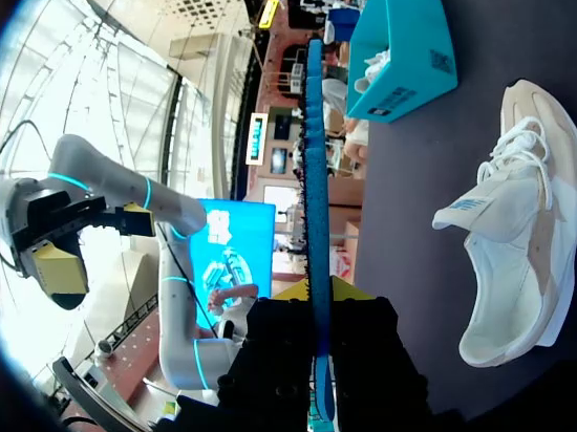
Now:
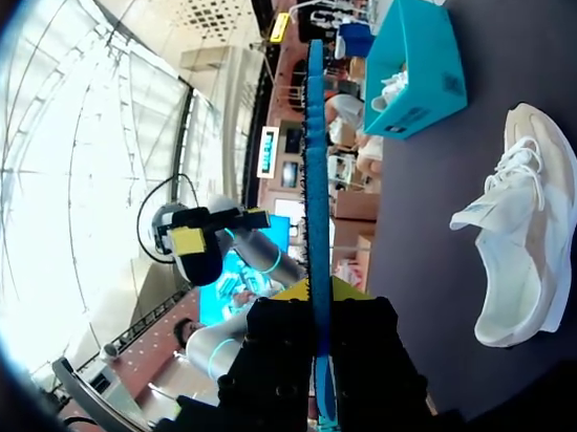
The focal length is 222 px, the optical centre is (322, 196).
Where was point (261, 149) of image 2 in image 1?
[250, 136]
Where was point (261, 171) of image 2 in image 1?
[250, 158]
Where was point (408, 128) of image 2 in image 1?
[393, 111]
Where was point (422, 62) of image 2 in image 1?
[407, 39]
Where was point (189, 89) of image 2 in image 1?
[178, 78]
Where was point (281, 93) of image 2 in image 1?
[270, 80]
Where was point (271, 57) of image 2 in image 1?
[260, 43]
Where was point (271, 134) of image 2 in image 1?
[259, 121]
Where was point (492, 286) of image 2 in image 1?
[483, 295]
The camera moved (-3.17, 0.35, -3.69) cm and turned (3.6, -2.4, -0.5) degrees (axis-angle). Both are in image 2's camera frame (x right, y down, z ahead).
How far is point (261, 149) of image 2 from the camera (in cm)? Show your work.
In image 1: (250, 136)
Lens distortion: small
Without the rotation = (250, 136) rotated by (-3.6, 2.4, 0.5) degrees = (262, 151)
Disparity in y = 151 - 149 = 2 px, too small to triangulate
Estimated depth ≈ 716.5 cm
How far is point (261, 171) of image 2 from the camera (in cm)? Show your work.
In image 1: (250, 158)
Lens distortion: small
Without the rotation = (250, 158) rotated by (-3.6, 2.4, 0.5) degrees = (261, 172)
Disparity in y = 172 - 171 = 1 px, too small to triangulate
Estimated depth ≈ 718.9 cm
